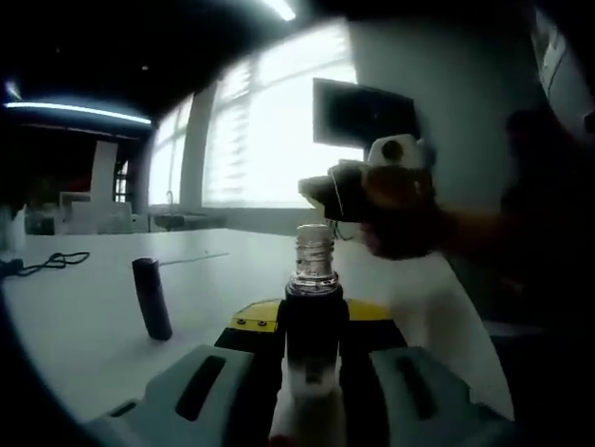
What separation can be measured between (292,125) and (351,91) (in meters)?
0.640

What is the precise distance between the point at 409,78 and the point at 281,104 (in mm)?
999

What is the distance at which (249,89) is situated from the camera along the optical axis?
63.84 inches

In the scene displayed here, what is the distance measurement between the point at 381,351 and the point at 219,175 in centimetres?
206.7

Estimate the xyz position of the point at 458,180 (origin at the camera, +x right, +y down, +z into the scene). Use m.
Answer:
(0.849, -0.220, 0.804)

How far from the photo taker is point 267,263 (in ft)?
1.532

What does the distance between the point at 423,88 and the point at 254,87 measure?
4.845 feet

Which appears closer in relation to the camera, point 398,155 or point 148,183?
point 398,155

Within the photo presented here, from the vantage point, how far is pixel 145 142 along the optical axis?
3241 millimetres

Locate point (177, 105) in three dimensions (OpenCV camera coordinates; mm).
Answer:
(-2033, -1940, 2525)

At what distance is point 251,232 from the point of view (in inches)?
36.82

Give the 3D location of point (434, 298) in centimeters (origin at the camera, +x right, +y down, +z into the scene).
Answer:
(21.2, 11.9, 24.7)

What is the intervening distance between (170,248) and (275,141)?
3.940 ft

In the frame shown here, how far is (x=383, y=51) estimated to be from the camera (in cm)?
92.9

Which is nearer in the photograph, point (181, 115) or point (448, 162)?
point (448, 162)

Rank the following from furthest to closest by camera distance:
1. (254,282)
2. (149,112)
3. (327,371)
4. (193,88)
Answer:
(149,112), (193,88), (254,282), (327,371)

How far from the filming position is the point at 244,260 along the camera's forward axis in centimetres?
48.4

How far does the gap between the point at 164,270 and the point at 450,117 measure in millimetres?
1395

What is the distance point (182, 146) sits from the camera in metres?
2.373

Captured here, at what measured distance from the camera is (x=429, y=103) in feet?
2.730

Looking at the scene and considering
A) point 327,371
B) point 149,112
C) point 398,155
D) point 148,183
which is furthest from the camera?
point 148,183

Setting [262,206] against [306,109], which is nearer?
[306,109]

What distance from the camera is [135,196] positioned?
360.1 cm
